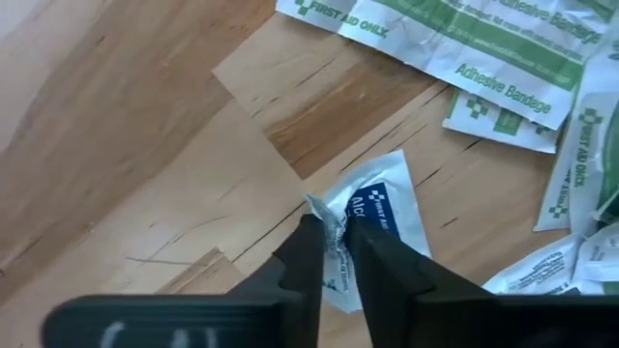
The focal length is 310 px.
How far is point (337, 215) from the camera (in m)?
0.082
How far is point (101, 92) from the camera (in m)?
0.076
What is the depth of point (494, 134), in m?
0.071
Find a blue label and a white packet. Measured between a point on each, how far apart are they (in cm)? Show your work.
Blue label: at (368, 203), depth ≈ 8.2 cm
White packet: at (476, 117), depth ≈ 7.1 cm
Difference in the image plane ≈ 3.1 cm
Depth difference = 8.2 − 7.1 = 1.1 cm
Distance = √(difference in the image plane² + depth difference²) = √(3.1² + 1.1²) = 3.3 cm
